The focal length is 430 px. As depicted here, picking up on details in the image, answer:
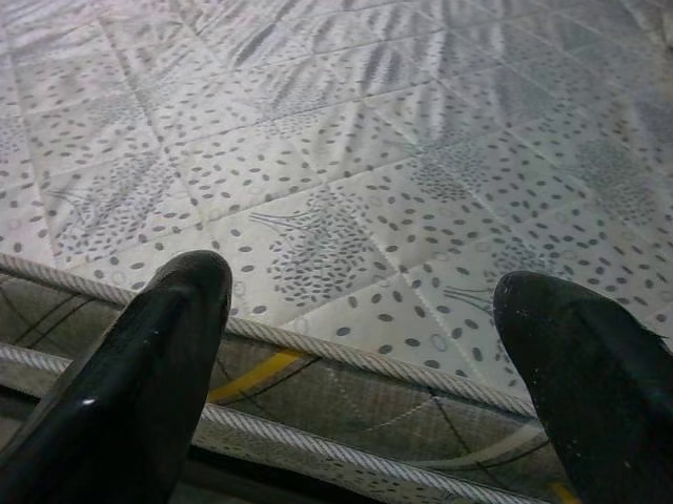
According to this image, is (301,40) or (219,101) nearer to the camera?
(219,101)

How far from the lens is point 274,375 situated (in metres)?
0.247

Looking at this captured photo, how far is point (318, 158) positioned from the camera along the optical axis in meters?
0.351

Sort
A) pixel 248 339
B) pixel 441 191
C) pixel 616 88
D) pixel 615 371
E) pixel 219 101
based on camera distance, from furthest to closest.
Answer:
pixel 616 88, pixel 219 101, pixel 441 191, pixel 248 339, pixel 615 371

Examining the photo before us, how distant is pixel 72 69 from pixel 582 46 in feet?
1.913

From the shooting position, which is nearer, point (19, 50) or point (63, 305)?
point (63, 305)

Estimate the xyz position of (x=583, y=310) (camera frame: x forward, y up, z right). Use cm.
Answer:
(7.1, -1.0, 4.1)

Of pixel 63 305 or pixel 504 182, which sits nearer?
pixel 63 305

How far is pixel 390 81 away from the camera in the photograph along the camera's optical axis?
439mm

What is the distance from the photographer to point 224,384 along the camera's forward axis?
256 mm

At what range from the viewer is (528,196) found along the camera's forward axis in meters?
0.336

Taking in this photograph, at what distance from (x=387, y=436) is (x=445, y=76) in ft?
1.210

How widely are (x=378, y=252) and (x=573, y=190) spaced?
18.2 centimetres

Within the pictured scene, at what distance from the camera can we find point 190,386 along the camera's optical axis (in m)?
0.077

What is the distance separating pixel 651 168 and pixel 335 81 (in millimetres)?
302

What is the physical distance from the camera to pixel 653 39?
0.556m

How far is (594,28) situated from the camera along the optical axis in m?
0.566

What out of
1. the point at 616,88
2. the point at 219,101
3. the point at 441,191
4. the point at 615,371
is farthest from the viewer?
the point at 616,88

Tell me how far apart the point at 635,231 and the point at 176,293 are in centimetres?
35.5

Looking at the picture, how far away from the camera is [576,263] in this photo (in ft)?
0.971

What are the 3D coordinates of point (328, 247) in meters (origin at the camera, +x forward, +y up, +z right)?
(0.290, 0.003, -0.007)

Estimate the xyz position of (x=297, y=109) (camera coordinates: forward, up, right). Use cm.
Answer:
(39.5, 13.1, -3.9)

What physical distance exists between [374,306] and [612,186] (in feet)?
0.796
